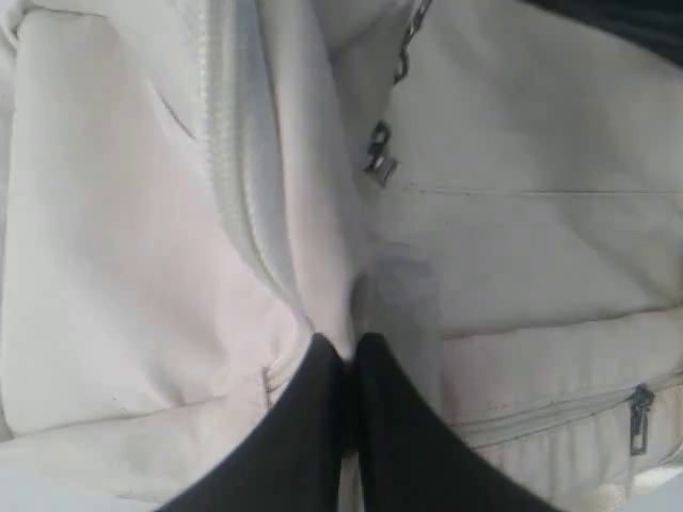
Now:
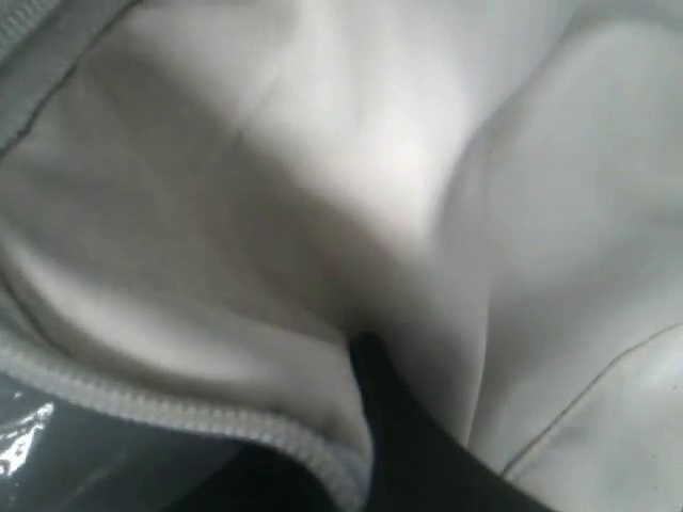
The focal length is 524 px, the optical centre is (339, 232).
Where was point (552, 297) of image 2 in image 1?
[516, 208]
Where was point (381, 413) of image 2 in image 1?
on the gripper
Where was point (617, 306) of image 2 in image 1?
[555, 224]
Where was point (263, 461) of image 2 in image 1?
on the gripper
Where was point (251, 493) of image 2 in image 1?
on the gripper
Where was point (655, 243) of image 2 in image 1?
[586, 200]
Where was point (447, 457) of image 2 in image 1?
on the gripper
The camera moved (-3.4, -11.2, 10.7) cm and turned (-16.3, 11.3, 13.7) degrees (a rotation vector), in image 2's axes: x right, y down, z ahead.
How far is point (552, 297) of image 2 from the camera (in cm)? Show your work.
In image 1: (516, 208)
Lens distortion: small
Corrected for the turn = (516, 208) rotated by (16.3, -11.3, -13.7) degrees = (386, 27)
Parallax in y = 27 - 297 = -270 px
Pixels from centre = 27 - 232 = -205 px
Depth = (focal length × move down - pixels from centre × move ahead) / parallax = (524 × (-11.2) - (-205) × 10.7) / (-270) = (-5868.8 - (-2193.5)) / (-270) = -3675.3 / (-270) = 13.6 cm
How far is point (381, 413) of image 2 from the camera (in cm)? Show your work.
In image 1: it moves with the camera, so can't triangulate
Estimated depth ≈ 8.3 cm
